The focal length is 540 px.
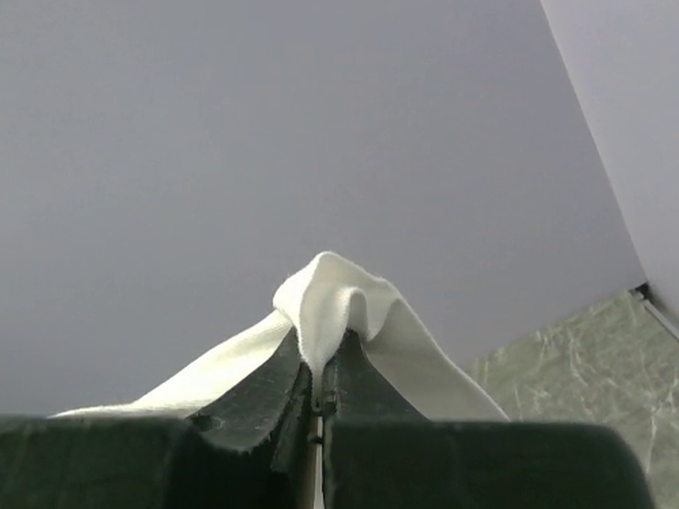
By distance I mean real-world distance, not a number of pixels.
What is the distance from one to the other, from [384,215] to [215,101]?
30.2 centimetres

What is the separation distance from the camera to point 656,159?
24.30 inches

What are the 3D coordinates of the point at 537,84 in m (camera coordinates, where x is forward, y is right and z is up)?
(0.747, 0.278, 0.239)

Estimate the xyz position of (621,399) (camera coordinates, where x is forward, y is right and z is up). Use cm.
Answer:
(73.9, 39.5, -20.4)

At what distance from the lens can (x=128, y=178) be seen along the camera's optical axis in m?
0.800

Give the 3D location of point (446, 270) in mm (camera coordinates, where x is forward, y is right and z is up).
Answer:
(883, 176, -27)

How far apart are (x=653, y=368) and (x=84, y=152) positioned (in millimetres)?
878

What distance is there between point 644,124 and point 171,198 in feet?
2.112

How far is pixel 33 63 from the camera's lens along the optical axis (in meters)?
0.722

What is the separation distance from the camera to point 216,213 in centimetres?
82.8

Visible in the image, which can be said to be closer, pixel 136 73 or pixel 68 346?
pixel 136 73

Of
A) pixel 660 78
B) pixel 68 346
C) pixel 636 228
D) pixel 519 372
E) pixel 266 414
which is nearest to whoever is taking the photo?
pixel 266 414

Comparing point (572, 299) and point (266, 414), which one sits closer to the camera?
point (266, 414)

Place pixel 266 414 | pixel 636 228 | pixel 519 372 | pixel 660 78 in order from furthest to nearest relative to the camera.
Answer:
pixel 519 372
pixel 636 228
pixel 660 78
pixel 266 414

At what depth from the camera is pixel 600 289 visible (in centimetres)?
90.4

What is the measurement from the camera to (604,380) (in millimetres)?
778

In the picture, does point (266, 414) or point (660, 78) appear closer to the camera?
point (266, 414)

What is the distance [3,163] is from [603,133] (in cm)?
86.6

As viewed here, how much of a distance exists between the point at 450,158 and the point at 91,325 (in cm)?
65.9

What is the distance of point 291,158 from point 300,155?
0.015 meters

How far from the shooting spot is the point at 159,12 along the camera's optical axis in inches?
27.45

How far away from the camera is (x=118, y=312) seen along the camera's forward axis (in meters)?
0.908

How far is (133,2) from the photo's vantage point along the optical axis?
2.266ft
